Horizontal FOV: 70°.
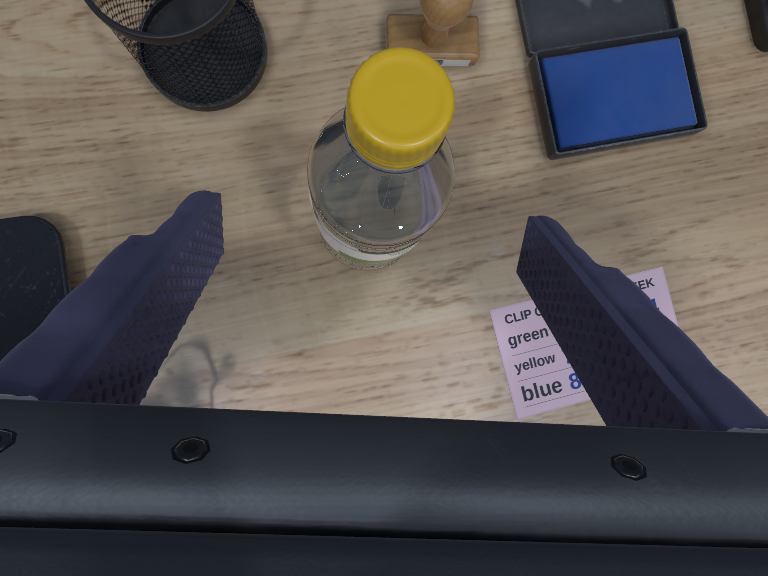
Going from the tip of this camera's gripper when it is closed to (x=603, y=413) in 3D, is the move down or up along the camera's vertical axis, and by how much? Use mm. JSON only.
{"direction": "down", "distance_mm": 52}

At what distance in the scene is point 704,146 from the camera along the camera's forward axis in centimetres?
39.0

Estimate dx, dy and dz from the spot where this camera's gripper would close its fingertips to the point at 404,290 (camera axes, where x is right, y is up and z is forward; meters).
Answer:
(0.017, -0.022, 0.162)

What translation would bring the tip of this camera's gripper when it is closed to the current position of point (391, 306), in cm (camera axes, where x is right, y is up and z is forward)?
(0.8, -3.3, 16.0)

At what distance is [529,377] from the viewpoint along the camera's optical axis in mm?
372

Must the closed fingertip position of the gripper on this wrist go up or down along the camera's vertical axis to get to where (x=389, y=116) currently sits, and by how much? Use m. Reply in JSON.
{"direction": "up", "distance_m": 0.027}

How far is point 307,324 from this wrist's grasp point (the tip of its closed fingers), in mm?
168

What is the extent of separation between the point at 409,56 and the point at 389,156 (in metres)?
0.028

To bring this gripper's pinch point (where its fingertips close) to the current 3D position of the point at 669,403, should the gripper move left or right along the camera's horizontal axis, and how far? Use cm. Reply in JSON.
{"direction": "right", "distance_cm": 6.1}

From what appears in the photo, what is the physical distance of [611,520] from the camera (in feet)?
0.218

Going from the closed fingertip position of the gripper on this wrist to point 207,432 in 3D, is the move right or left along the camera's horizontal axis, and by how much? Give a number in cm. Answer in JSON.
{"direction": "left", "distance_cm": 2.0}

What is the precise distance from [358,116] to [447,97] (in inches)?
1.01

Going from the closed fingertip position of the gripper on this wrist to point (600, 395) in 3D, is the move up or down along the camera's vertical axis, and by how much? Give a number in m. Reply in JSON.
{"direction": "down", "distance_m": 0.048}

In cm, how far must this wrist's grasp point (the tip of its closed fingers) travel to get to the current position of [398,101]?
6.3

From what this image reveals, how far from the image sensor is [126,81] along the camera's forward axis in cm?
36.1

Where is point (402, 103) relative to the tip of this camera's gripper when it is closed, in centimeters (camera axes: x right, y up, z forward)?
(0.8, 3.1, -5.4)

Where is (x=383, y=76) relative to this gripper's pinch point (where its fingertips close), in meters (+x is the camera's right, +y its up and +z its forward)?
(0.003, 0.039, -0.054)

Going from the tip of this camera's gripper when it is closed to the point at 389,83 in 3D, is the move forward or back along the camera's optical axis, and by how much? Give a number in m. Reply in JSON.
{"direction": "back", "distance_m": 0.054}

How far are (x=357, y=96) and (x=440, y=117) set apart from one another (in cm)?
2.4

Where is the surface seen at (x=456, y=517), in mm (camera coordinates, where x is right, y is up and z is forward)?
(9, -27, 65)
